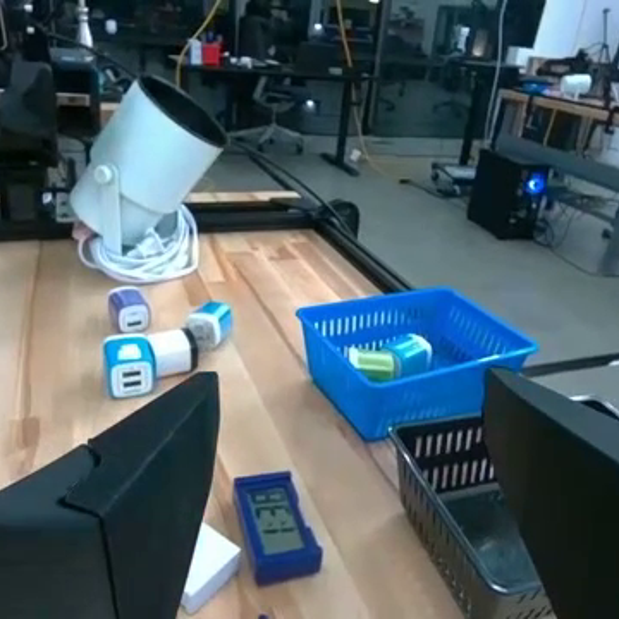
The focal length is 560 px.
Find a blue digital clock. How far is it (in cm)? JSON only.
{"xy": [281, 540], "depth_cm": 29.8}
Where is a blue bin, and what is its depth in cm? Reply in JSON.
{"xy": [475, 343], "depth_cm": 46.3}
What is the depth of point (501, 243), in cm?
355.9
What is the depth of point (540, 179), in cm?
344.0
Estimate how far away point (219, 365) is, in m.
0.461
